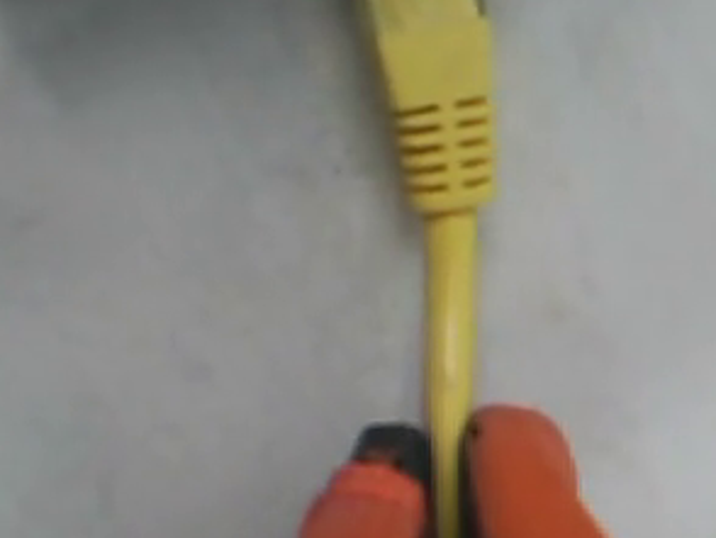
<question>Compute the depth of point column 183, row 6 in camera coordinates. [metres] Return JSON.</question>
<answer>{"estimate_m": 0.125}</answer>
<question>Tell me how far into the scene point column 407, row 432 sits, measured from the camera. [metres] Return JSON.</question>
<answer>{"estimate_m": 0.116}</answer>
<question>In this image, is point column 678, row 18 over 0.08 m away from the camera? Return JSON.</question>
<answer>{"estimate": true}</answer>
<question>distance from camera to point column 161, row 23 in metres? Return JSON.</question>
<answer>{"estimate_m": 0.125}</answer>
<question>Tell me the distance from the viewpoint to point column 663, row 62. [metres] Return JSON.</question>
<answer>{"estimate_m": 0.141}</answer>
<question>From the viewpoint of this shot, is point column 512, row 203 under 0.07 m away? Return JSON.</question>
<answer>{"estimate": false}</answer>
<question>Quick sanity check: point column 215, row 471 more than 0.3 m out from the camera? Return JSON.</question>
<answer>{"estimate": false}</answer>
